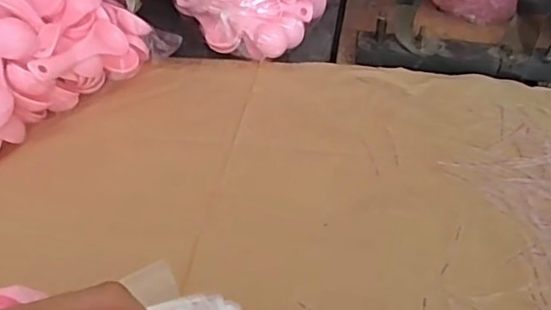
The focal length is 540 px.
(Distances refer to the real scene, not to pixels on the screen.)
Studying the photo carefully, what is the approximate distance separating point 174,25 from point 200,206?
342 millimetres

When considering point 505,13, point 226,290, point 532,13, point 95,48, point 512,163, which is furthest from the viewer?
point 505,13

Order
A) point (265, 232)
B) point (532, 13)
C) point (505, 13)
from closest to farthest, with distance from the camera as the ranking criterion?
point (265, 232) < point (532, 13) < point (505, 13)

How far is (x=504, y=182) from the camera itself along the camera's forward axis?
1.422 feet

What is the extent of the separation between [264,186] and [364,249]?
0.102m

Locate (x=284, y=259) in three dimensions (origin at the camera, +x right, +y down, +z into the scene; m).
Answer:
(0.007, 0.075, 0.379)

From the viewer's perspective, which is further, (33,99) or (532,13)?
(532,13)

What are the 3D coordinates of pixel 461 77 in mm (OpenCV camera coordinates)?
(201, -81, 579)

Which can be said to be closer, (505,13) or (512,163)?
(512,163)

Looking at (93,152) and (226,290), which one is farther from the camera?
(93,152)

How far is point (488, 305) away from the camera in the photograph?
0.337 metres

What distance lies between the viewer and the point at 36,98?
19.61 inches

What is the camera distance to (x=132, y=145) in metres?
0.489

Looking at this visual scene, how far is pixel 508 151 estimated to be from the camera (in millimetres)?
474

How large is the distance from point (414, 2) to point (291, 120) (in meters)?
0.226

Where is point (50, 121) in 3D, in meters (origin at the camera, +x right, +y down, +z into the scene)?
(-0.202, -0.028, 0.518)

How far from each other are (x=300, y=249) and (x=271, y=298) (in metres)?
0.049

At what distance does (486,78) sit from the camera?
0.581 meters

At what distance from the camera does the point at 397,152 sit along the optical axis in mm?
475

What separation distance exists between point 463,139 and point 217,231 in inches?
9.56

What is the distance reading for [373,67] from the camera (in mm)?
599

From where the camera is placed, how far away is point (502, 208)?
0.406 meters

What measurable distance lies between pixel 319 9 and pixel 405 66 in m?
0.120
